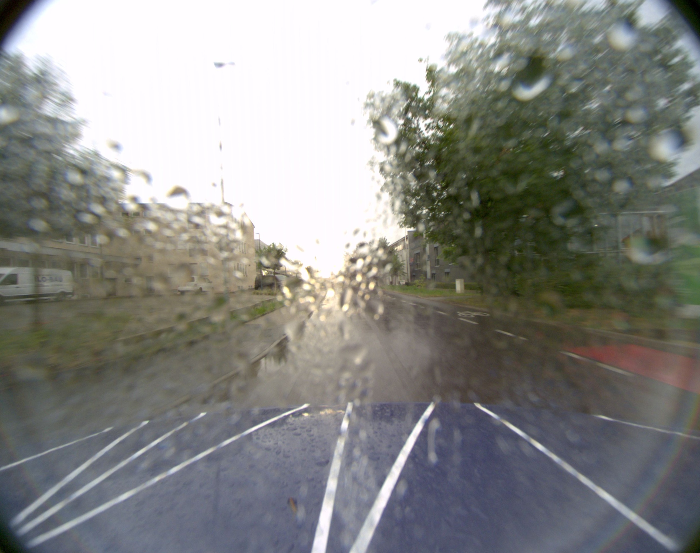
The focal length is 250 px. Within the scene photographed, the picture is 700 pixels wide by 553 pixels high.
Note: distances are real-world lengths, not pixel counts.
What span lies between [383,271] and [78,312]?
33.6m

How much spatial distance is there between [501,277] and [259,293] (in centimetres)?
1925

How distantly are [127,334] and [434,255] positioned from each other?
106ft

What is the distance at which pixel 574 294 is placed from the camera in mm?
7688

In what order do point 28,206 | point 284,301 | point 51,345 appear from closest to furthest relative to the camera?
1. point 28,206
2. point 51,345
3. point 284,301

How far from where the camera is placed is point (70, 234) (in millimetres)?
5105

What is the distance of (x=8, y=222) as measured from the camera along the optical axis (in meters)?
4.33

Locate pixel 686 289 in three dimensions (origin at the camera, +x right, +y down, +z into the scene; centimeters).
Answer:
(746, 23, 546)

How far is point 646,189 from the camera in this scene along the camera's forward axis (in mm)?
6913

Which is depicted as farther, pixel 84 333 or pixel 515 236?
pixel 515 236

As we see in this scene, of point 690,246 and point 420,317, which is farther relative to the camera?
point 420,317

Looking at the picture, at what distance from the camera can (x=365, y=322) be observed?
9362mm

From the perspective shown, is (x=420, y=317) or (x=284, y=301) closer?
(x=420, y=317)

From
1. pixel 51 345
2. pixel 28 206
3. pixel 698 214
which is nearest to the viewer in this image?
pixel 28 206

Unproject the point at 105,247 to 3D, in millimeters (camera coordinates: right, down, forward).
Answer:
(-27500, -3508, 27507)

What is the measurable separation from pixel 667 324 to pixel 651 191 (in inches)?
149

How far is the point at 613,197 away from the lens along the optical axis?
6921mm

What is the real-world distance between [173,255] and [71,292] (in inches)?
436

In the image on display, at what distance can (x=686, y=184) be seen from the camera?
5333mm

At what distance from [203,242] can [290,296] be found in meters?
17.8

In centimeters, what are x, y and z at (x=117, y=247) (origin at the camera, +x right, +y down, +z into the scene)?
(-2769, -377, 2910)

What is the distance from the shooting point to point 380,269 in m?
38.6

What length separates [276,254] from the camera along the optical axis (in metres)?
21.4
